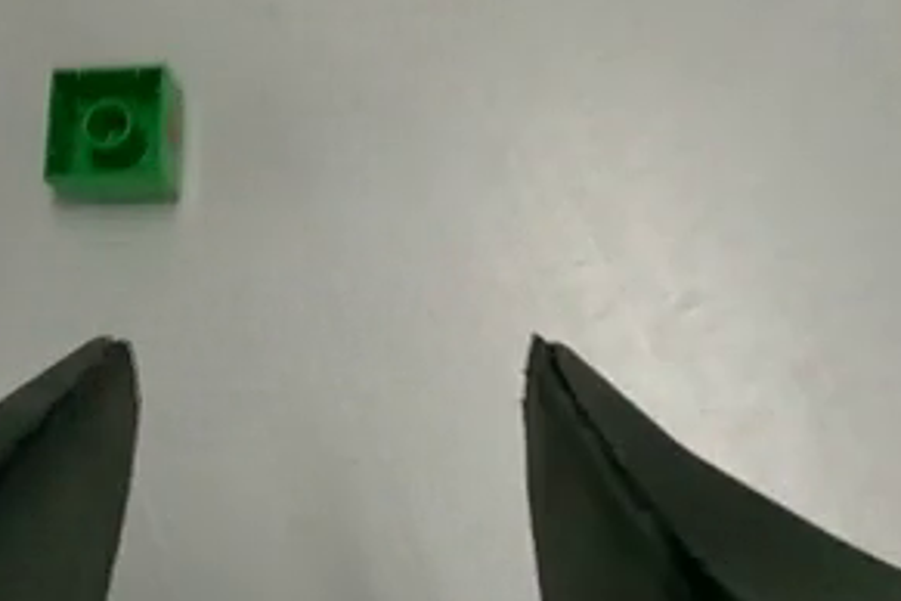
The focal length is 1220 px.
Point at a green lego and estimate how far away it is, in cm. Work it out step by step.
Pixel: (113, 116)
Edges: (47, 133), (181, 133)
Apparent span = 181 - 47 = 134 px
Actual span: about 3.6 cm
Distance = focal length * actual span / apparent span = 1220 * 3.6 / 134 = 32.8 cm
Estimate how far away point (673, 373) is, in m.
0.310
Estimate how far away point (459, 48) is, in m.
0.339
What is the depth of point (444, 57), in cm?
33.9
